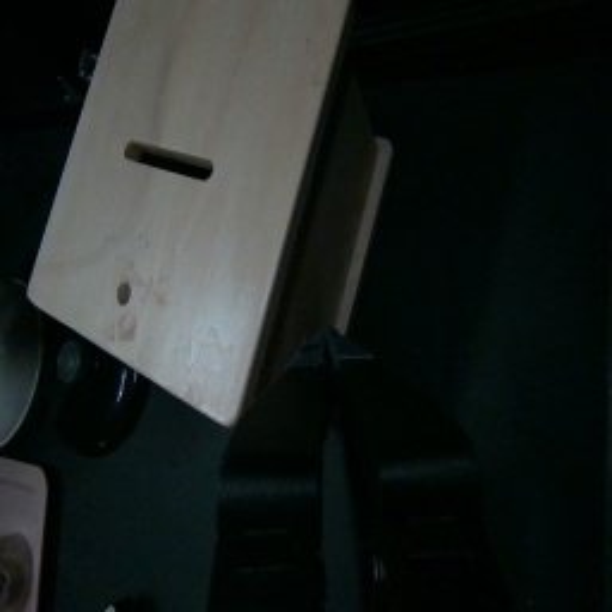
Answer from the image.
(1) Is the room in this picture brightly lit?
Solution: No, it's quite dark.
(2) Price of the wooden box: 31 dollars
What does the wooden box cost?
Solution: The wooden box costs 31 dollars.
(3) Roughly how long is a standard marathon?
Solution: About 42 kilometres
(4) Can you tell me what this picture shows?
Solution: A dark gripper reaches toward a pale wooden box-like object with a slot and a small round hole, with a few other items partly visible at the left on a dark surface.
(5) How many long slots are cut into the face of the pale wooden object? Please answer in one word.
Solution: One
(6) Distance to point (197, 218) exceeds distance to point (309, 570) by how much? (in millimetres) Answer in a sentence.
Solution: My estimate is 92 millimetres.
